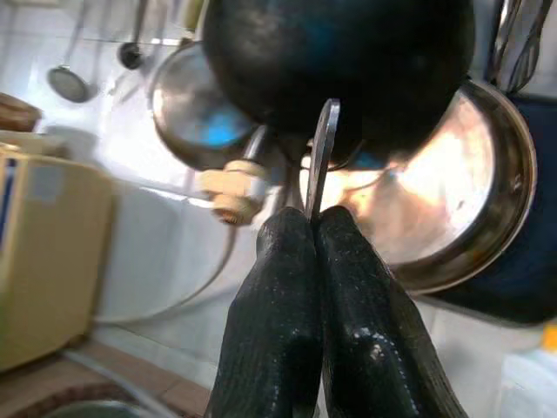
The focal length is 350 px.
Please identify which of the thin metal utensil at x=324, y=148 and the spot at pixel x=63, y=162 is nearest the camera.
the thin metal utensil at x=324, y=148

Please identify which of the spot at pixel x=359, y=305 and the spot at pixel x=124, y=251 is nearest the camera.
the spot at pixel x=359, y=305

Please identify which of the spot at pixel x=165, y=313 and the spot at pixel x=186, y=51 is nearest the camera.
the spot at pixel x=186, y=51

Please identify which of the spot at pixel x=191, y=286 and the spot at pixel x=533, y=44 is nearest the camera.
the spot at pixel x=533, y=44

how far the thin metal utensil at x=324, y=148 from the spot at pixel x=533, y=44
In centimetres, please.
around 44.7 centimeters

